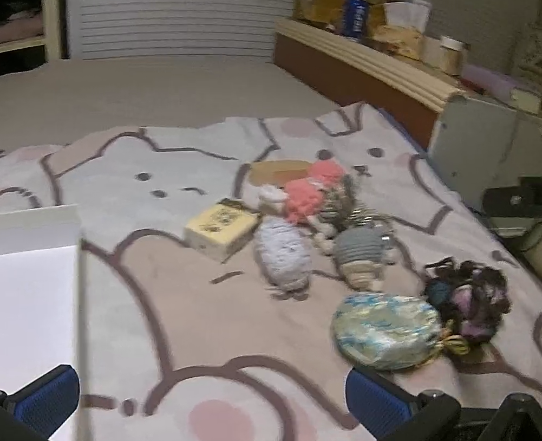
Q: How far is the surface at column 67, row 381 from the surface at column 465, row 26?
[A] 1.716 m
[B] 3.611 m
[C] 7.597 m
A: [A]
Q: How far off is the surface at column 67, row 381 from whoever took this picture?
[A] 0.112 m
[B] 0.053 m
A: [A]
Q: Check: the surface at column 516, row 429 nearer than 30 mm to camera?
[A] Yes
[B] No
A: [B]
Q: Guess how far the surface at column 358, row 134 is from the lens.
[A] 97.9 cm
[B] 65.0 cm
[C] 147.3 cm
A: [B]
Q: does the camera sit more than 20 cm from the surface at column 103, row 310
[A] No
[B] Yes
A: [B]
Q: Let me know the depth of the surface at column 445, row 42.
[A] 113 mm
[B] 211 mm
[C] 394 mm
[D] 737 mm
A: [D]
